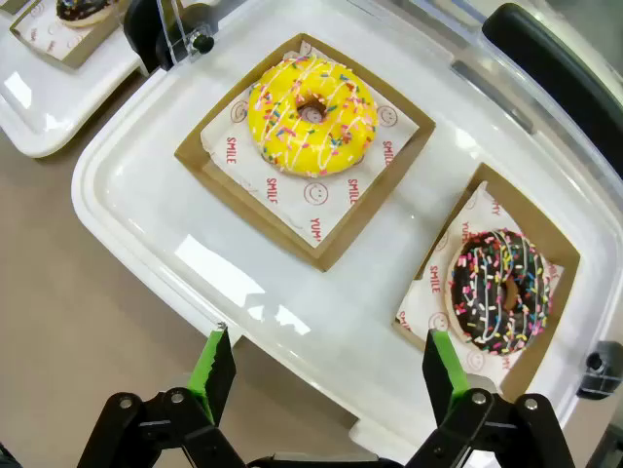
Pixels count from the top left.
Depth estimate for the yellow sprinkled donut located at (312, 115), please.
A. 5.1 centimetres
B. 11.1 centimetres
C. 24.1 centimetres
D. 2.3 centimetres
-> C. 24.1 centimetres
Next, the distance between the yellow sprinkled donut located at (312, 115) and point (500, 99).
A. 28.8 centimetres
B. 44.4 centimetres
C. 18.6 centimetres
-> C. 18.6 centimetres
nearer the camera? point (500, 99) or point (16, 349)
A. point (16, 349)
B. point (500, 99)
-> A. point (16, 349)
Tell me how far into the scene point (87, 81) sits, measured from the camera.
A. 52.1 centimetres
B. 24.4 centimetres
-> B. 24.4 centimetres
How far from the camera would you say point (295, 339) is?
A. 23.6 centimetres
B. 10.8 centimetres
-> A. 23.6 centimetres
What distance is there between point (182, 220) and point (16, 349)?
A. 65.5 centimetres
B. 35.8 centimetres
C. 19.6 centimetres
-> C. 19.6 centimetres
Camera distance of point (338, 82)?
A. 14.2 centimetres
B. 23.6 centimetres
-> B. 23.6 centimetres
